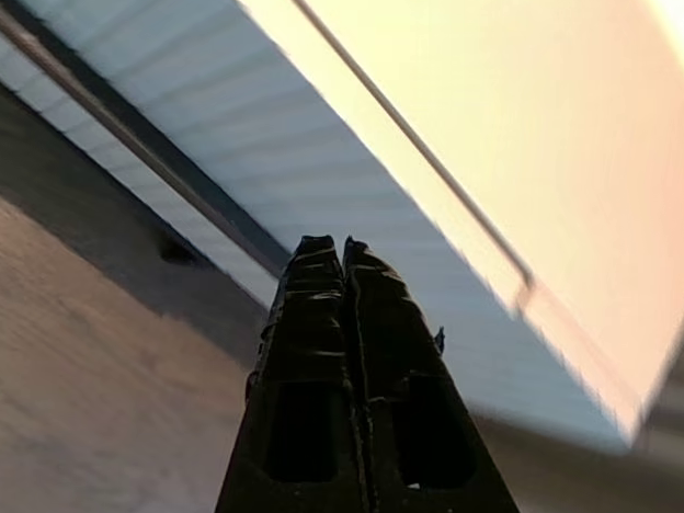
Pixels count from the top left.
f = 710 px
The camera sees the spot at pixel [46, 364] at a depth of 614 mm.
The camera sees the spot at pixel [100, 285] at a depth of 642 mm.
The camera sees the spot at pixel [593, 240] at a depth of 378 mm.
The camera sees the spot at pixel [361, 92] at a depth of 291 mm.
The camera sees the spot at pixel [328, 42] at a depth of 282 mm.
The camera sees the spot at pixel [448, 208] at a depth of 319 mm.
